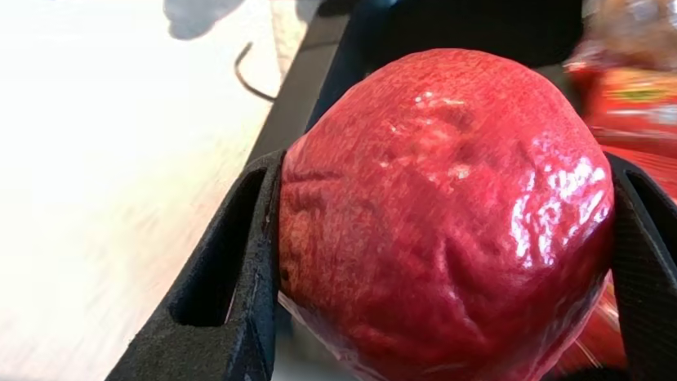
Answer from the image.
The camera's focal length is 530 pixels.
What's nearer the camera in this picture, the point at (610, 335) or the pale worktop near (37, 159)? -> the point at (610, 335)
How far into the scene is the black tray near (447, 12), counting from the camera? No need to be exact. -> around 0.37 m
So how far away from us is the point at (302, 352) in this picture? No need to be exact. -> around 0.24 m
